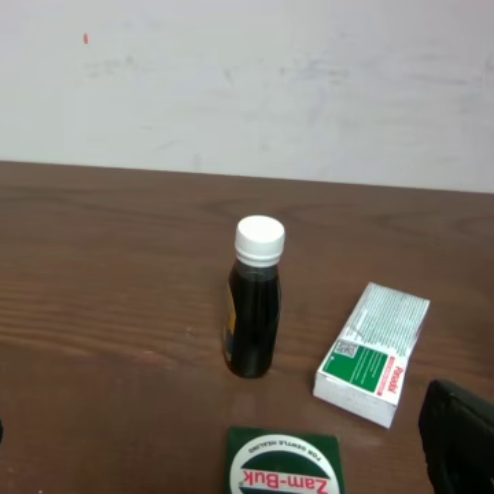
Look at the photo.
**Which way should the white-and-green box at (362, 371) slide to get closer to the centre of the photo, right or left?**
Left.

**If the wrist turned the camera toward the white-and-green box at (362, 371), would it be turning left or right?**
Right.

